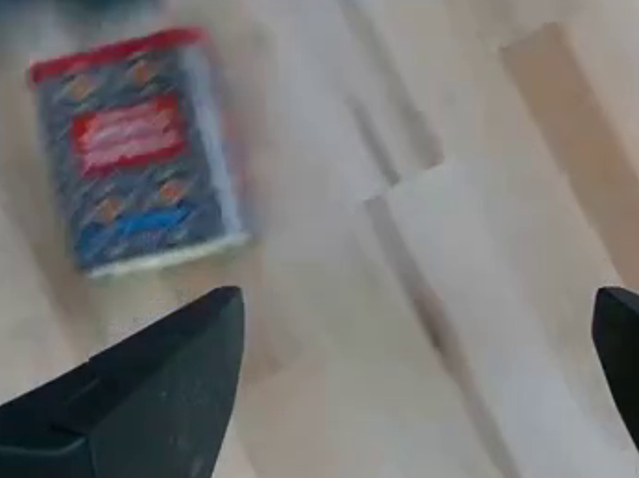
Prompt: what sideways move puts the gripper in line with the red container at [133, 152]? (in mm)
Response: The lateral move that lines the hand up with the red container at [133, 152] is 93 millimetres to the left.

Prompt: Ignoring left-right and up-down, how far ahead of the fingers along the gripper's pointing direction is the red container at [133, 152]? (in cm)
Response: The axial distance from the jaws to the red container at [133, 152] is 10.9 centimetres.

